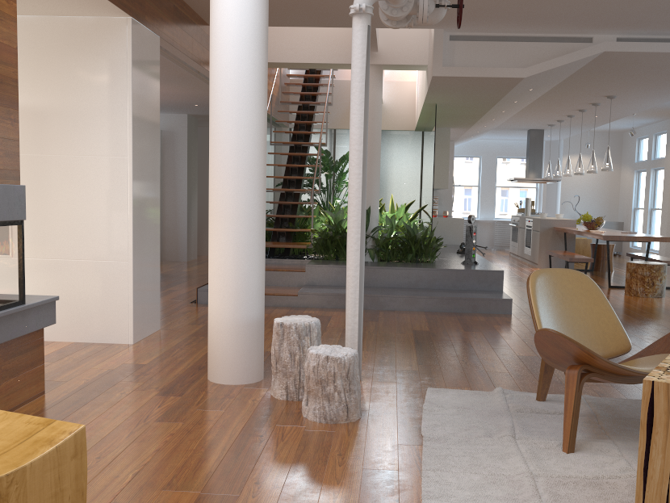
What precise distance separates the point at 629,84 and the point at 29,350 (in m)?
7.43

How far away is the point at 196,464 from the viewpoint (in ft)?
9.38

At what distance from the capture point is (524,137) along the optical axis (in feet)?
51.7

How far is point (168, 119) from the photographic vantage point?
11.5m

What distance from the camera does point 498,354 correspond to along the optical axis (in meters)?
5.06

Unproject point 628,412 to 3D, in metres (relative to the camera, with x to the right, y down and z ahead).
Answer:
(1.53, 0.84, 3.66)

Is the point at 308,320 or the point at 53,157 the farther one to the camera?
the point at 53,157

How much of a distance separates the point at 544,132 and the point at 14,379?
12840 millimetres

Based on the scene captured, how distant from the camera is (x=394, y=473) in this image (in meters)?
2.80

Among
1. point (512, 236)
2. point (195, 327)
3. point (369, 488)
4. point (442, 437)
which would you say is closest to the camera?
point (369, 488)

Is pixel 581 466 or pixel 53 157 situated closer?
pixel 581 466

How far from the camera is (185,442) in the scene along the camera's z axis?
3111 mm

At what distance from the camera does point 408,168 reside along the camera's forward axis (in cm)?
1240

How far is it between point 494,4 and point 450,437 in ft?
13.3

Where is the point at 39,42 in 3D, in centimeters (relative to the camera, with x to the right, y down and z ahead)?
(-203, -144, 505)

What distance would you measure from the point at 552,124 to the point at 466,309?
23.8ft

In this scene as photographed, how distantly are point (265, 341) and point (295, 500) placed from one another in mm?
2862

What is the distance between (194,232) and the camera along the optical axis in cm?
1209

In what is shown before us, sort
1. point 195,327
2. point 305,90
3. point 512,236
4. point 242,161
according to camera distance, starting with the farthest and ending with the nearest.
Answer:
point 512,236 > point 305,90 > point 195,327 > point 242,161

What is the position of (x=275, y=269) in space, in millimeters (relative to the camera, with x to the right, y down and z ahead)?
(-630, 190, 7644)

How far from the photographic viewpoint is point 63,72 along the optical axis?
505 cm

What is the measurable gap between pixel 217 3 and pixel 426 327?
10.6 ft

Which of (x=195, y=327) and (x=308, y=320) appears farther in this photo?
(x=195, y=327)
